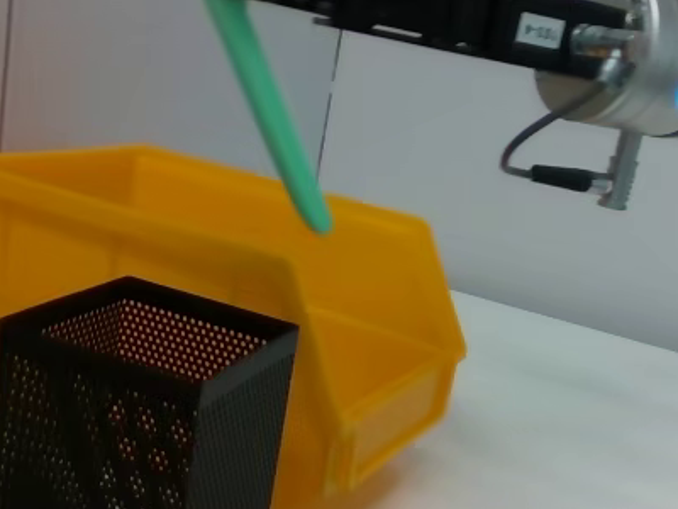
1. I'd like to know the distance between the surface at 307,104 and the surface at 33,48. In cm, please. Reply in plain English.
Going straight from the surface at 307,104 to the surface at 33,48 covers 33.9 centimeters.
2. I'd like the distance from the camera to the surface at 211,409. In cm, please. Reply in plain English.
From the lens, the surface at 211,409 is about 30.0 centimeters away.
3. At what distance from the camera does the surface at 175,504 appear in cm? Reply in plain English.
From the viewpoint of this photo, the surface at 175,504 is 30.2 centimeters away.
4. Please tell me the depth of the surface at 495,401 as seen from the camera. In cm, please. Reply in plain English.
Measured from the camera, the surface at 495,401 is 62.8 centimeters away.
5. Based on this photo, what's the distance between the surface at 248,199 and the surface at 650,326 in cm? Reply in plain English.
Measured point to point, the surface at 248,199 and the surface at 650,326 are 42.3 centimeters apart.
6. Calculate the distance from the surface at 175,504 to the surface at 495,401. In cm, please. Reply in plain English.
A string stretched from the surface at 175,504 to the surface at 495,401 would measure 35.6 centimeters.
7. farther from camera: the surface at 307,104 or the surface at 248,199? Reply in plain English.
Between the surface at 307,104 and the surface at 248,199, the one lying at greater depth is the surface at 307,104.
